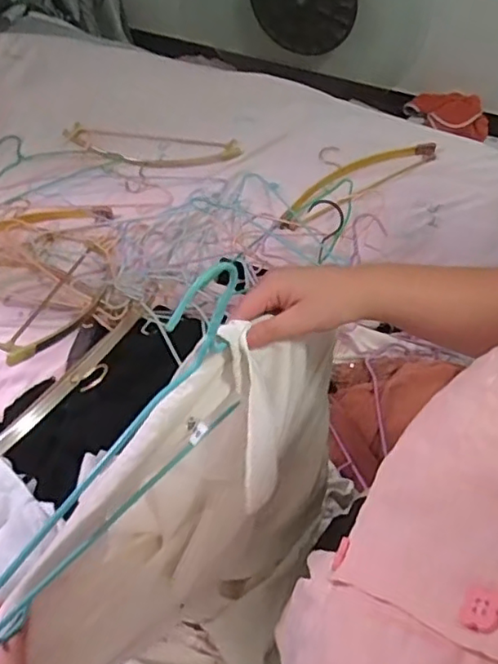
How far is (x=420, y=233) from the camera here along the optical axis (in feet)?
3.46

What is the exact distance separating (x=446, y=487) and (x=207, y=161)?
100.7 centimetres

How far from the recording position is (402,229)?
41.41 inches

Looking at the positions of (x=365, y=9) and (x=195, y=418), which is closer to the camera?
(x=195, y=418)

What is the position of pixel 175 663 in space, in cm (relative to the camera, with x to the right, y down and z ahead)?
(-7.1, 33.1, 63.9)

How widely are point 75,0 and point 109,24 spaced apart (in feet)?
0.42

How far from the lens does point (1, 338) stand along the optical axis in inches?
39.86

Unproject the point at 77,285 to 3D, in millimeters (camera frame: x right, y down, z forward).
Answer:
(-285, -82, 1001)

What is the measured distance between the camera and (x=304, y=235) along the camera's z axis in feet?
3.23

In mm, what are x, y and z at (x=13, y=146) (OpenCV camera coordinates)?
(-490, -392, 1231)

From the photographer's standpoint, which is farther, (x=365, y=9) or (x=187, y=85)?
(x=365, y=9)

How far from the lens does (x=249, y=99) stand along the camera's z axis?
3.911 feet

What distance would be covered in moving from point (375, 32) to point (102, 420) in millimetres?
1343

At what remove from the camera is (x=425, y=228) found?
105.5cm

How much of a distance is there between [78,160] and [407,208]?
65.8 cm

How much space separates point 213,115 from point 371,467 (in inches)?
30.35

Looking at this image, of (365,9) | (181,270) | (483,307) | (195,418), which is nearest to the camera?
(483,307)

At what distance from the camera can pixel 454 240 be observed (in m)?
1.05

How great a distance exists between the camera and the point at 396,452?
11.25 inches

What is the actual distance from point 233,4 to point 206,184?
102.4 centimetres

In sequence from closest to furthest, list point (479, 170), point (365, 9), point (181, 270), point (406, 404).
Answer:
point (406, 404), point (181, 270), point (479, 170), point (365, 9)

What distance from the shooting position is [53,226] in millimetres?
1110
